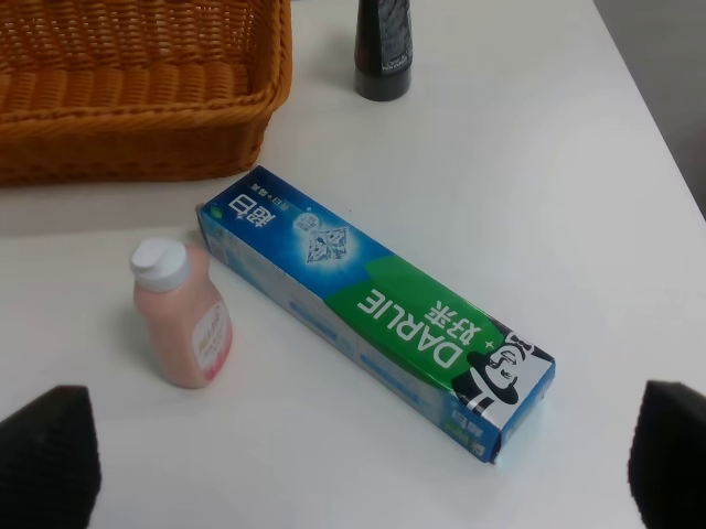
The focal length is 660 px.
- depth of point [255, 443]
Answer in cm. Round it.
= 38
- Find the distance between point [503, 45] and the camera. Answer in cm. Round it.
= 60
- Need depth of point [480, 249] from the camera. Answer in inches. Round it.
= 18
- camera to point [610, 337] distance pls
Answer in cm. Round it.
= 42
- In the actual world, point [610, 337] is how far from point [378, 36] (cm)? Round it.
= 27
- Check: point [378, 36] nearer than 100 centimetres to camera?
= Yep.
